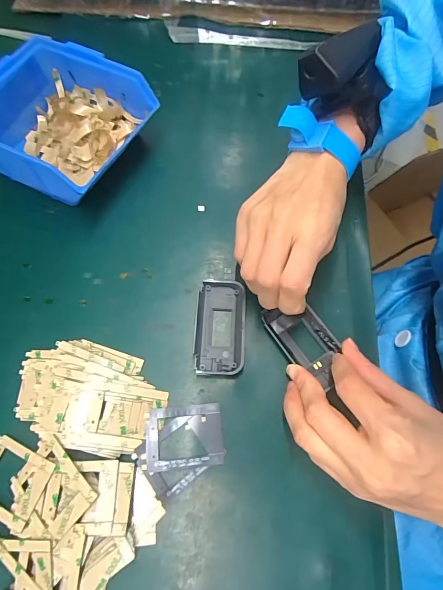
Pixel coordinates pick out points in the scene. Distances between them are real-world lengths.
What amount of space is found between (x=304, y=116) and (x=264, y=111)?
27.7cm

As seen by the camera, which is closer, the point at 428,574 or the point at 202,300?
the point at 202,300

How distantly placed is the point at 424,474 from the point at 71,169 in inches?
13.77

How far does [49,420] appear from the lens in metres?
0.252

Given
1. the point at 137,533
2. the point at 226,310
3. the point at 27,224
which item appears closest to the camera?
the point at 137,533

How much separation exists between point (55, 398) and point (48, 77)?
1.026ft

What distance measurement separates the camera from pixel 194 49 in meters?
0.429

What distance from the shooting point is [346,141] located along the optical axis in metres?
0.273

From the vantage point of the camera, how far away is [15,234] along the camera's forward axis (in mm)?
326

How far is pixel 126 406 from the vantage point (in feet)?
0.858

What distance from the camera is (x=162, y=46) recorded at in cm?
44.1

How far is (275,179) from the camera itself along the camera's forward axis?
0.921 ft

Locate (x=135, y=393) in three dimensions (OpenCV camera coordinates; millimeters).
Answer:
(-61, 69, 265)

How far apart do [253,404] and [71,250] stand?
19.9 centimetres

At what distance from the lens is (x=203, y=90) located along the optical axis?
0.455 m

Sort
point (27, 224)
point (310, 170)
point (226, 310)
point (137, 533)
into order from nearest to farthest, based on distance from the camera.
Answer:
point (137, 533) < point (310, 170) < point (226, 310) < point (27, 224)

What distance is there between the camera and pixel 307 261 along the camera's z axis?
0.776ft

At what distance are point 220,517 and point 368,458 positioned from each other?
0.343 feet

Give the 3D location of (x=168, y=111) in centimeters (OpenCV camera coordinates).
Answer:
(-6.0, -20.8, 41.1)

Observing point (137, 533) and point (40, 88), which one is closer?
point (137, 533)

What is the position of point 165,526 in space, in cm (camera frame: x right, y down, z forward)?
(-3.6, 14.8, 24.0)

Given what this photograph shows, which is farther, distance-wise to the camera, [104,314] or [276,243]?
[104,314]

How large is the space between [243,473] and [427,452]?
11.5cm
